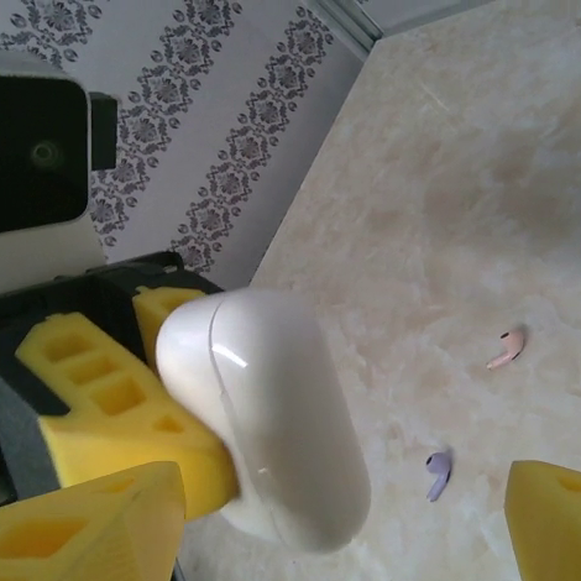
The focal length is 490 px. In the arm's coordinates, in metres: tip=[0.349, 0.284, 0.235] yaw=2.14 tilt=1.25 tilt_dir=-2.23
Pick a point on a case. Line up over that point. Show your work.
Case: at (262, 414)
Spot straight below the gripper: (346, 485)
Offset right in the image ≈ -0.001 m
Offset up in the image ≈ 0.009 m
Image right, in the arm's axes = (cos(yaw), sin(yaw)) = (cos(2.14), sin(2.14)) = (-0.539, 0.842)
Image up, in the arm's axes = (-sin(yaw), cos(yaw)) = (-0.842, -0.539)
Move = offset right × image right + offset up × image up = -0.001 × (-0.539, 0.842) + 0.009 × (-0.842, -0.539) = (-0.007, -0.006) m
Target = tip + move = (0.349, 0.284) + (-0.007, -0.006) = (0.342, 0.278) m
Distance to move = √((-0.007)² + (-0.006)²) = 0.009 m
Lined up to begin with (within 0.02 m)? 0.009 < 0.02, so yes
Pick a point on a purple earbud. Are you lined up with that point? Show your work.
Purple earbud: at (438, 472)
Spot straight below the gripper: (346, 485)
Offset right in the image ≈ -0.127 m (measured parallel to the ground, though from here the point appears right of the landing spot)
Offset up in the image ≈ 0.080 m
Image right, in the arm's axes = (cos(yaw), sin(yaw)) = (cos(2.14), sin(2.14)) = (-0.539, 0.842)
Image up, in the arm's axes = (-sin(yaw), cos(yaw)) = (-0.842, -0.539)
Move = offset right × image right + offset up × image up = -0.127 × (-0.539, 0.842) + 0.080 × (-0.842, -0.539) = (0.001, -0.150) m
Target = tip + move = (0.349, 0.284) + (0.001, -0.150) = (0.350, 0.134) m
Distance to move = √(0.001² + (-0.150)²) = 0.150 m
Lined up (within 0.02 m)? 0.150 ≥ 0.02, so no
